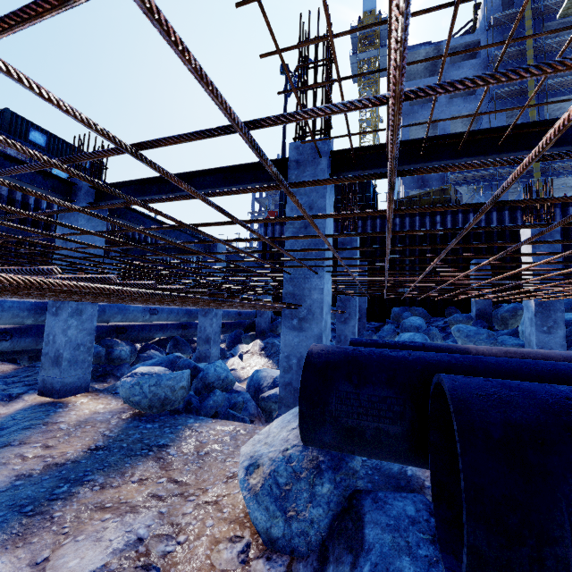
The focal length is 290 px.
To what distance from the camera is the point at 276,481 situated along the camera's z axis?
7.07ft

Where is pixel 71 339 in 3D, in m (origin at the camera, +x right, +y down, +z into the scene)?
(-4.21, 1.05, 5.62)

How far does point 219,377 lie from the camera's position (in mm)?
5918

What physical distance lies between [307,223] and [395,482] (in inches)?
125

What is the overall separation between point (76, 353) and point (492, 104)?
39653 mm

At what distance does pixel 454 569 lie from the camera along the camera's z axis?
100 cm

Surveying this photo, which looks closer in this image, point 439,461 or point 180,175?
point 439,461

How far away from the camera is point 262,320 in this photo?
15.0 m

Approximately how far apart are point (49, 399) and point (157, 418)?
254cm

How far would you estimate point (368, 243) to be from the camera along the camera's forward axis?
16.0 metres

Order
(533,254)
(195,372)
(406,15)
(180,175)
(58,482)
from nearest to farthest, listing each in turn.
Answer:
(406,15), (533,254), (58,482), (180,175), (195,372)

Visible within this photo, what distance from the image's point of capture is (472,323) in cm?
1196

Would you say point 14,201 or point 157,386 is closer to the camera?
point 157,386

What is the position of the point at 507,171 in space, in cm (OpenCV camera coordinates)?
(2079, -1079, 2688)

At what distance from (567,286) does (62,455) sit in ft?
24.6

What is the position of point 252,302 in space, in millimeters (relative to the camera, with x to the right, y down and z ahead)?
(-316, 156, 2699)

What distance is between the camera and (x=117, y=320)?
8.96 m

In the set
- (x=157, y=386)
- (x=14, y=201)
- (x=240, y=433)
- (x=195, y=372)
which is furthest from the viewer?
(x=14, y=201)

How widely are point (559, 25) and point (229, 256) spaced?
4265 cm

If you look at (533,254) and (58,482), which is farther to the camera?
(58,482)

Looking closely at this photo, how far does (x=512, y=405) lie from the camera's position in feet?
2.92

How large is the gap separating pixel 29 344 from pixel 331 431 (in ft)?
28.6

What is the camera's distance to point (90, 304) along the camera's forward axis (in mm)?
5977
